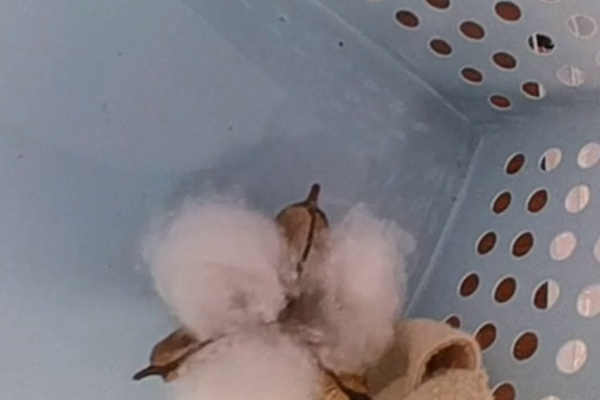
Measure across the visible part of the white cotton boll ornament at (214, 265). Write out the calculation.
True span: about 3.4 cm
Opposite edges: (154, 281), (284, 247)
Span in pixels = sqrt((284 - 154)^2 + (281 - 247)^2) = 134 px
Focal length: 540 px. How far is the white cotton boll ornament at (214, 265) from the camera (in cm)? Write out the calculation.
Depth = focal length * true span / span in pixels = 540 * 3.4 / 134 = 13.7 cm
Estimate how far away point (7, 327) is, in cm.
13.5
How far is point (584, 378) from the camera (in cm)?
10.0
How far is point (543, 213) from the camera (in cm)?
14.2
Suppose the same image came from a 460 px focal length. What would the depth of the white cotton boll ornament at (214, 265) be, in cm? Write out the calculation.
Depth = focal length * true span / span in pixels = 460 * 3.4 / 134 = 11.7 cm
